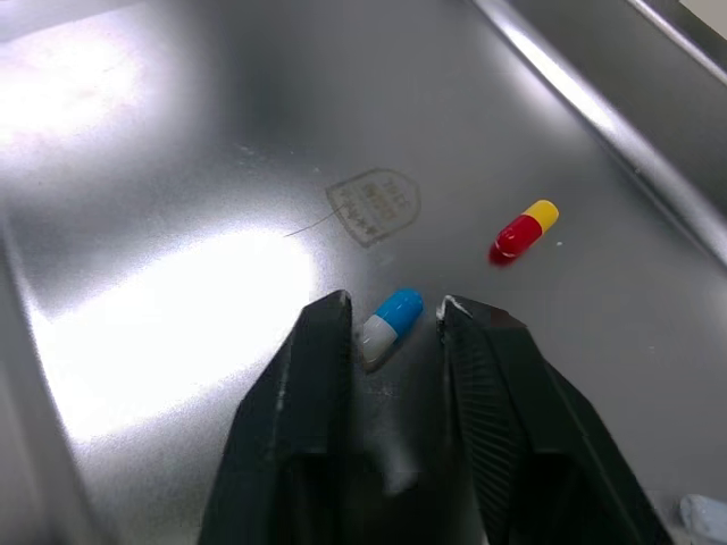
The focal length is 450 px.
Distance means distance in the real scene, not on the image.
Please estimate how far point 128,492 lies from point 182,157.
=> roughly 79 millimetres
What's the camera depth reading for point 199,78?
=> roughly 126 millimetres
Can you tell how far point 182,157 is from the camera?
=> roughly 115 millimetres
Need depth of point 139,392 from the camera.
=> roughly 91 millimetres
